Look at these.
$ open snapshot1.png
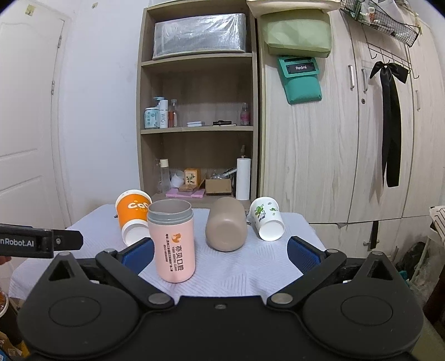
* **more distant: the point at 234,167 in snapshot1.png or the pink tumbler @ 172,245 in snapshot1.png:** The point at 234,167 in snapshot1.png.
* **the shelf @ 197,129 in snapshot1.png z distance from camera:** 30.7 inches.
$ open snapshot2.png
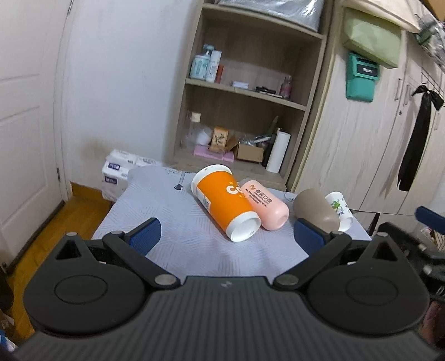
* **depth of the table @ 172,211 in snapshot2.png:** 14.8 inches.
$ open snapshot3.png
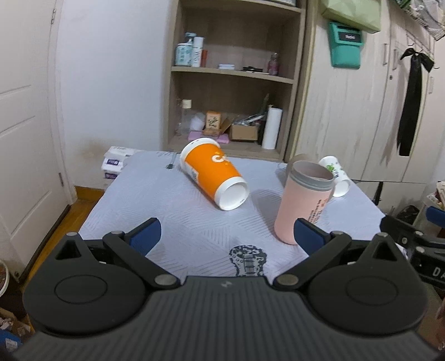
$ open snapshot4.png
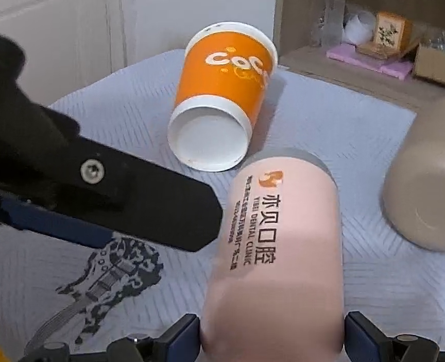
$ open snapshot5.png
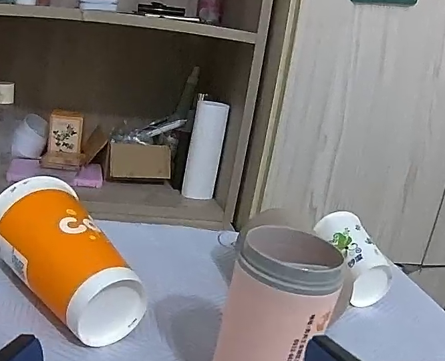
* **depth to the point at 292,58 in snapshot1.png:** 22.5 inches.
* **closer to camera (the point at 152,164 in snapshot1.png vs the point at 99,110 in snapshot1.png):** The point at 152,164 in snapshot1.png.
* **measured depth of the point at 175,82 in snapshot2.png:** 39.6 inches.
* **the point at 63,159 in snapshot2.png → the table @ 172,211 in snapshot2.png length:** 49.9 inches.
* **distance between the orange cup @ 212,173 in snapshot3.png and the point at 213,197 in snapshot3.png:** 1.6 inches.
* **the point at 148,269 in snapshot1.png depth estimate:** 12.2 inches.
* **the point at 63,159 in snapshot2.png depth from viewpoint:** 43.8 inches.
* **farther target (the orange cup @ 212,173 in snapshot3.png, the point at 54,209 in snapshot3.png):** The point at 54,209 in snapshot3.png.
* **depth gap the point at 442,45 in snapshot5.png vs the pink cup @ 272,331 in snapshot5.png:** 22.0 inches.
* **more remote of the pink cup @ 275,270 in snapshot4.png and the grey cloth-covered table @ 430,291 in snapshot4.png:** The grey cloth-covered table.
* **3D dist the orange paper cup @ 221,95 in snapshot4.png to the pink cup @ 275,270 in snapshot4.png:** 6.8 inches.
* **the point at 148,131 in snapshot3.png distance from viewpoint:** 44.7 inches.
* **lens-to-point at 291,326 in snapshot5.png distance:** 10.2 inches.
